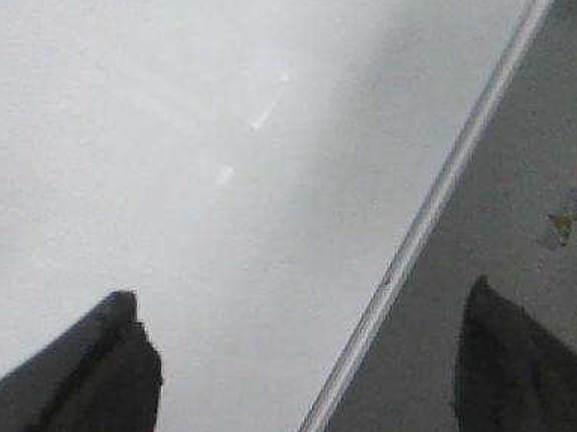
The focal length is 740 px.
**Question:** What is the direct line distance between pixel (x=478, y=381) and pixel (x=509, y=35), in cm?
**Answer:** 38.6

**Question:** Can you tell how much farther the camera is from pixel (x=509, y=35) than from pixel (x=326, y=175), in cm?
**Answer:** 6.0

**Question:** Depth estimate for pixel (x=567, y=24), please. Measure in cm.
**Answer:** 118.1

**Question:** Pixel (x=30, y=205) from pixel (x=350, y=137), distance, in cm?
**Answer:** 17.1

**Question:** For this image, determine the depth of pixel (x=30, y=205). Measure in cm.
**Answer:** 30.2

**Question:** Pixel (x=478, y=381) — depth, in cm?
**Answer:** 11.1

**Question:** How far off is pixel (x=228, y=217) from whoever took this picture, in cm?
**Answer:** 36.2

